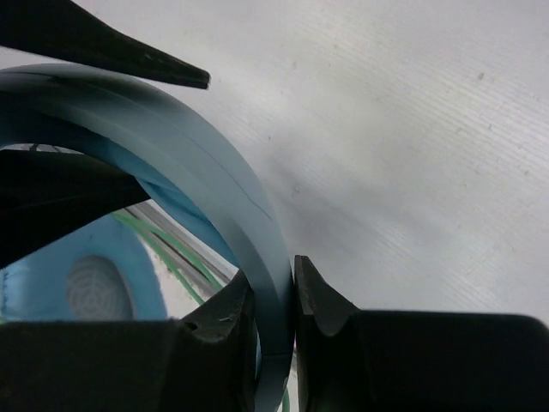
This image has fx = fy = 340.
**Question:** Tell me how far into the scene the point at (31, 212) sits, measured from the camera. In inches, please.
**Answer:** 3.0

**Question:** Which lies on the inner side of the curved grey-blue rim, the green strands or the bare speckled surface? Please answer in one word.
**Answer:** Strands

**Question:** Between the point at (400, 108) and the spot at pixel (223, 163), which is further from where the shot was taken?
**Answer:** point at (400, 108)

**Question:** Do you think the point at (497, 278) or the point at (283, 355) is closer to the camera?
**Answer:** point at (283, 355)

**Question:** Less than 4.4 in between the lens and the point at (313, 312)?
**Answer:** Yes.

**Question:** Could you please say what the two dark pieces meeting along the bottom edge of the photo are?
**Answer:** They are the fingers of the gripper.

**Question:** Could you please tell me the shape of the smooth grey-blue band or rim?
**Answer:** A curved arc

